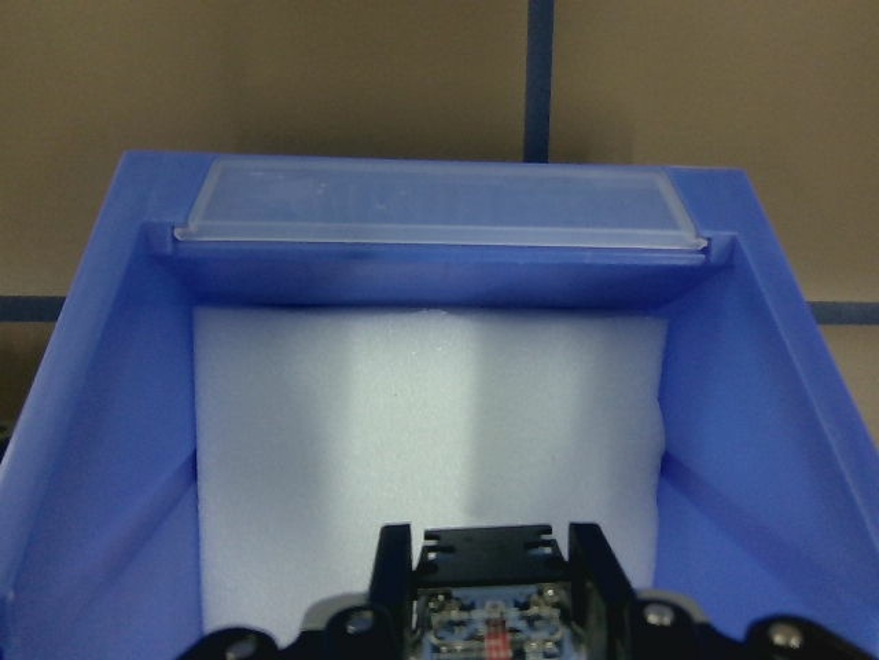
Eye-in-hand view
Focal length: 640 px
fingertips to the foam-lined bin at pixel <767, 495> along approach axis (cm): 2
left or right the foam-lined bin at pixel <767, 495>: right
